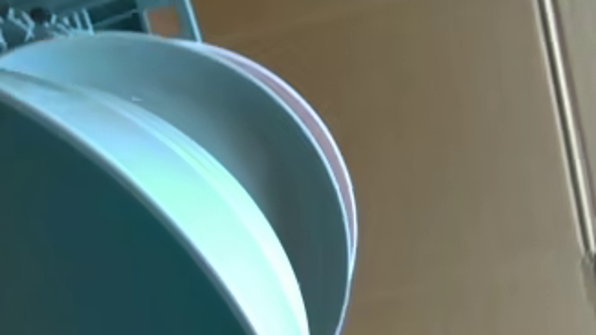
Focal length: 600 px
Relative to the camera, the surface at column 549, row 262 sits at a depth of 77.7 centimetres.
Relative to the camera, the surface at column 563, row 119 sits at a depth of 74.8 centimetres.
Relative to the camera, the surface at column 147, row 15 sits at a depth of 49.9 centimetres.
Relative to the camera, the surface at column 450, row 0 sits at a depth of 74.6 centimetres.
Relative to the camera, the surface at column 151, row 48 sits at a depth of 28.2 centimetres.
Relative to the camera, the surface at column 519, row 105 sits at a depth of 75.4 centimetres.
